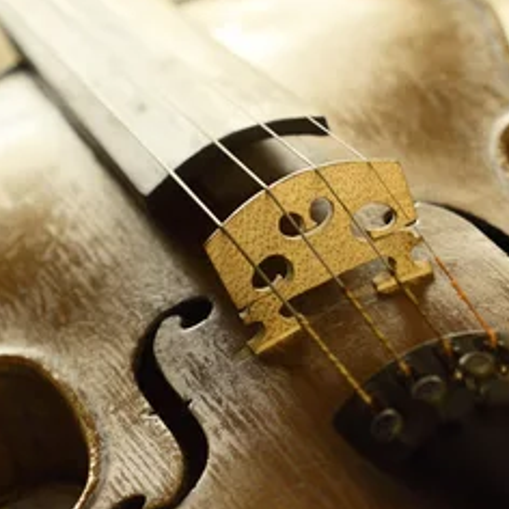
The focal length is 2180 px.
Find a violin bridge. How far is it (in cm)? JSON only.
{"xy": [315, 240], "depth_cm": 44.6}
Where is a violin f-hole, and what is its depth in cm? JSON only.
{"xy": [169, 417], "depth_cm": 44.6}
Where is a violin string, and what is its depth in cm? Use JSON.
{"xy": [335, 197], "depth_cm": 44.7}
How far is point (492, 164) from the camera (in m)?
0.49
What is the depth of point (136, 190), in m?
0.49
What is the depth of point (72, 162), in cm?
52.4
